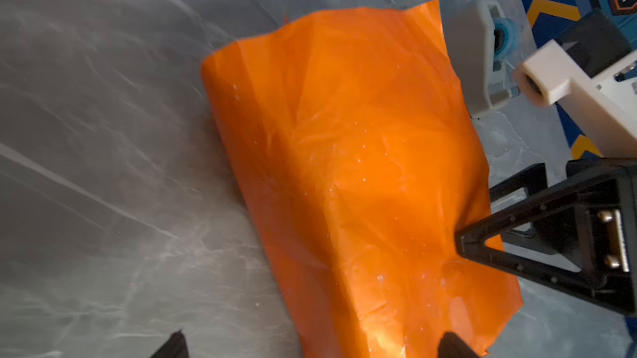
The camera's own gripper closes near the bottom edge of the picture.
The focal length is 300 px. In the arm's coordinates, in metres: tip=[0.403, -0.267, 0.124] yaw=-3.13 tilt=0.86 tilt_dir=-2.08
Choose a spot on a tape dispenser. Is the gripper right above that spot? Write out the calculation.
Tape dispenser: pixel (471, 57)
Spot straight below the gripper: (223, 310)
Offset right in the picture ≈ 0.253 m
Offset up in the picture ≈ 0.237 m
Picture right, in the arm's axes = (cos(yaw), sin(yaw)) = (cos(-3.13), sin(-3.13)) = (-1.000, -0.012)
Picture up, in the arm's axes = (-sin(yaw), cos(yaw)) = (0.012, -1.000)
Move = offset right · picture right + offset up · picture up = 0.253 · (-1.000, -0.012) + 0.237 · (0.012, -1.000) = (-0.250, -0.240) m
New position = tip + move = (0.403, -0.267) + (-0.250, -0.240) = (0.153, -0.507) m
Length of the move = √((-0.250)² + (-0.240)²) = 0.347 m
Lined up (within 0.02 m)? 0.347 ≥ 0.02, so no
